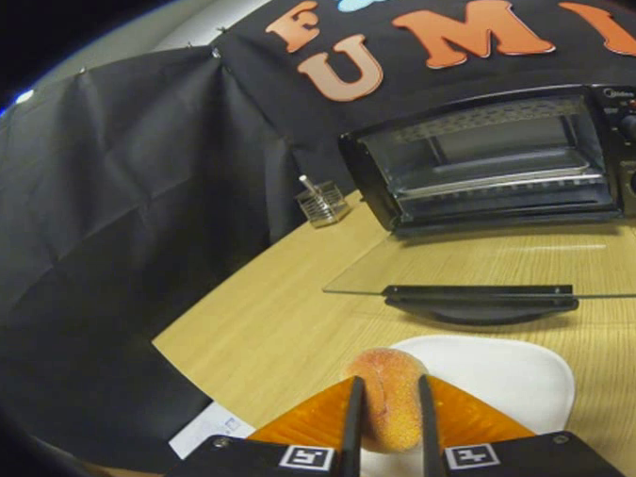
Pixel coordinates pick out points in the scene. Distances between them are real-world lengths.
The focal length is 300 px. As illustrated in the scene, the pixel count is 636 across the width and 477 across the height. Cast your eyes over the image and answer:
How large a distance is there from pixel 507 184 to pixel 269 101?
3.413 feet

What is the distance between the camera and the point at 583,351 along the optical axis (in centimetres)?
13.0

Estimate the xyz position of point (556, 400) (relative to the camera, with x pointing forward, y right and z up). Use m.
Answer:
(0.109, 0.132, -0.107)

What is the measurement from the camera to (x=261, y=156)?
1.153m

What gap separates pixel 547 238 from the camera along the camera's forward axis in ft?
0.855

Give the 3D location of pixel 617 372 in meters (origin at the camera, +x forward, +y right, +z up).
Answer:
(0.097, 0.179, -0.093)

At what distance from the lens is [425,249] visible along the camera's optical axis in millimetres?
379

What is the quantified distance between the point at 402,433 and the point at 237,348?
12.67 inches

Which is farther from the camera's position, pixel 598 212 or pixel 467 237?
pixel 467 237

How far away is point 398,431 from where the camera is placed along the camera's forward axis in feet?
0.341

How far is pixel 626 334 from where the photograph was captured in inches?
4.50

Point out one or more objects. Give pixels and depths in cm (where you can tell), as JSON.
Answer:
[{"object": "white plate", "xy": [512, 375], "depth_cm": 14.7}, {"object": "small clear cup", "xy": [323, 202]}, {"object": "wire rack", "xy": [506, 177]}, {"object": "black cloth wall", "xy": [91, 207]}]

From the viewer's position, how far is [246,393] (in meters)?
0.277

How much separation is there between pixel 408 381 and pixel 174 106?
119.2cm

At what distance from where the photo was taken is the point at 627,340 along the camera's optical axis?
10.9cm

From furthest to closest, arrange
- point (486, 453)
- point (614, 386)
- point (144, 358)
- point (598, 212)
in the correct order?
1. point (144, 358)
2. point (598, 212)
3. point (614, 386)
4. point (486, 453)

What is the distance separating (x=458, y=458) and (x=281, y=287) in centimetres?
47.0
